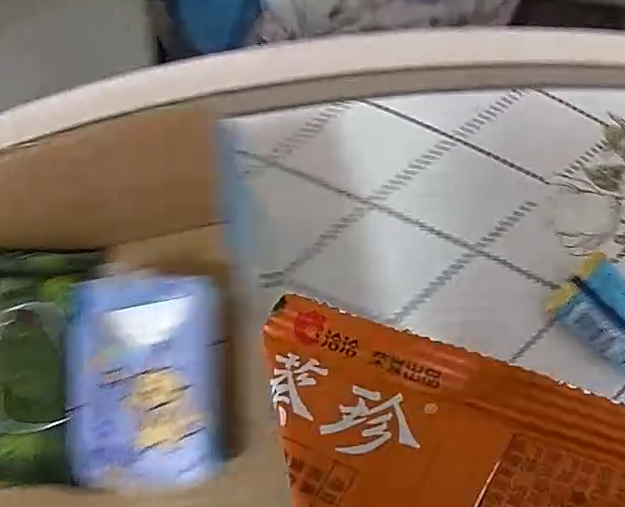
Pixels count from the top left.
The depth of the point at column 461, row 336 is 11.5 inches.
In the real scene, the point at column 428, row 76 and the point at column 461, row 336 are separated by 6.1 inches, point to point.
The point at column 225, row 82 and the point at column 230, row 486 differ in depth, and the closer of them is the point at column 230, row 486.
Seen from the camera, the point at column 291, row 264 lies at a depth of 12.0 inches.
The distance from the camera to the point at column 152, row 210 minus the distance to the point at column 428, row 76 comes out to -2.1 inches.
